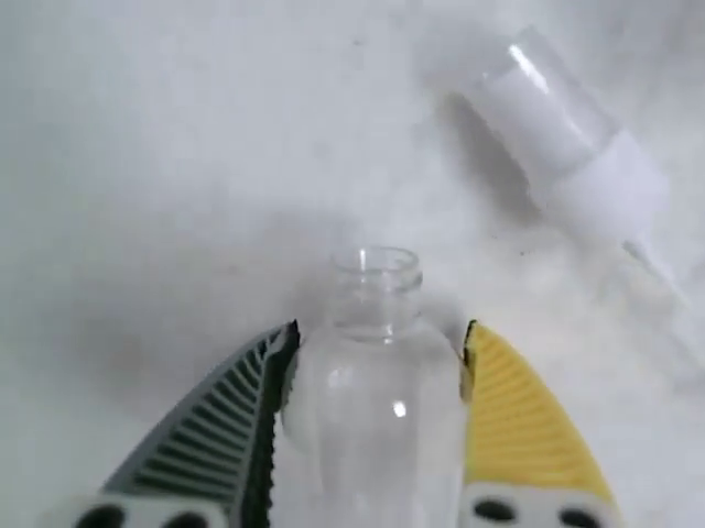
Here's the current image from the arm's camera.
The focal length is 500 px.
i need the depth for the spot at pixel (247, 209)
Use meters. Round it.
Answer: about 0.12 meters
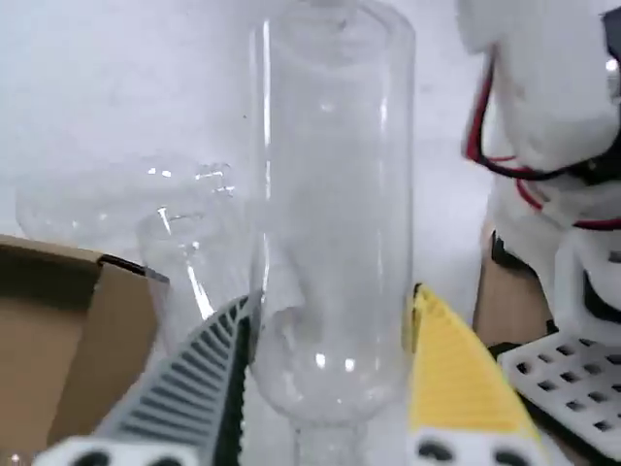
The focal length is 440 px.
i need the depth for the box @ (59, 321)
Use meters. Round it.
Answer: about 0.24 meters
